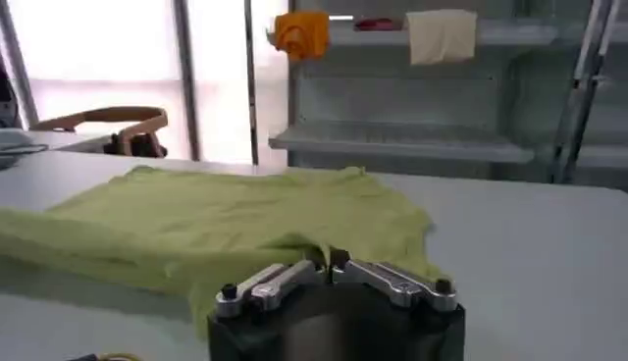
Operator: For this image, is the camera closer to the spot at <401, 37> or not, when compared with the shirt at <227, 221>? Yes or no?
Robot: No
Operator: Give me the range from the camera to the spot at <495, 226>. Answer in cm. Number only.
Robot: 41.3
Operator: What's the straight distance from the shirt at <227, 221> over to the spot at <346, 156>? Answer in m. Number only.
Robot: 1.139
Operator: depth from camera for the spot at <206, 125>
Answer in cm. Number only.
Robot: 192.4
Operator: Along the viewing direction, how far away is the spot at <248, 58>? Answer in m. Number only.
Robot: 1.034
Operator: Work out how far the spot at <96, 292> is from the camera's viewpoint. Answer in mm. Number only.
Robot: 284
